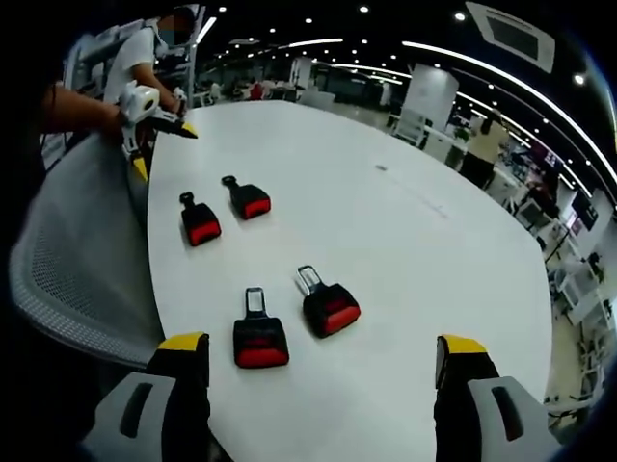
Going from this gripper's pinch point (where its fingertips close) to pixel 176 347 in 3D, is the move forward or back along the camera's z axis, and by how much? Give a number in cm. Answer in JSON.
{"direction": "back", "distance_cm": 5.0}

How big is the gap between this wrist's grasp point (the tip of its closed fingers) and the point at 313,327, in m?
0.093

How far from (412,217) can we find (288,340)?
1.201ft

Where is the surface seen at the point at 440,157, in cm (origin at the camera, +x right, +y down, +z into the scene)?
(167.2, -109.3, 221.4)

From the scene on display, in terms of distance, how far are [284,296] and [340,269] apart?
0.295 feet

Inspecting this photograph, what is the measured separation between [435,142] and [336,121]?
1962 millimetres

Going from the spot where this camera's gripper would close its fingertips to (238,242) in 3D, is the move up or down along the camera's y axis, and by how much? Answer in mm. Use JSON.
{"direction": "up", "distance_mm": 57}

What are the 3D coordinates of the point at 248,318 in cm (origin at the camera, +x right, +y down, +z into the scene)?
(-7.0, 8.4, 19.7)

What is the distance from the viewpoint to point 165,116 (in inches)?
10.96

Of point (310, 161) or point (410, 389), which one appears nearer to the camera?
point (410, 389)

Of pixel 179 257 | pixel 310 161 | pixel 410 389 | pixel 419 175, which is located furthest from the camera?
pixel 419 175

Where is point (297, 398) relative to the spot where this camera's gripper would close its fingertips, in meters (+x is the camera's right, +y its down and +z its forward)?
(-0.021, 0.095, 0.030)

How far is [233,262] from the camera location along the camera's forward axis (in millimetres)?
260

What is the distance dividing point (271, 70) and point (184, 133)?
551.7 cm

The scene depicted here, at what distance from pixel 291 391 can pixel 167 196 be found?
407 mm

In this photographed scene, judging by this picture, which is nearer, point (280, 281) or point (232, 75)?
point (280, 281)

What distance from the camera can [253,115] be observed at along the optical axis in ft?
3.146

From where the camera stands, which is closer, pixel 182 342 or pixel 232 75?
pixel 182 342

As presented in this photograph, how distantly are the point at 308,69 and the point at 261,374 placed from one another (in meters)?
6.103

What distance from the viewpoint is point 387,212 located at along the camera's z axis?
413 millimetres

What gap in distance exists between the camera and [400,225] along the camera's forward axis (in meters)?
0.387

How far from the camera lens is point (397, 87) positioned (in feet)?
12.959

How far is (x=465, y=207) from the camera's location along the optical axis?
547 millimetres

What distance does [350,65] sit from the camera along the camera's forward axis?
13.398 feet

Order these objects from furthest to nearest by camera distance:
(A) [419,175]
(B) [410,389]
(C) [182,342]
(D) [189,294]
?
(A) [419,175] > (D) [189,294] > (B) [410,389] > (C) [182,342]

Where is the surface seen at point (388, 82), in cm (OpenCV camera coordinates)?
(197.5, -419.1, 401.8)

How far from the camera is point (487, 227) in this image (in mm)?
492
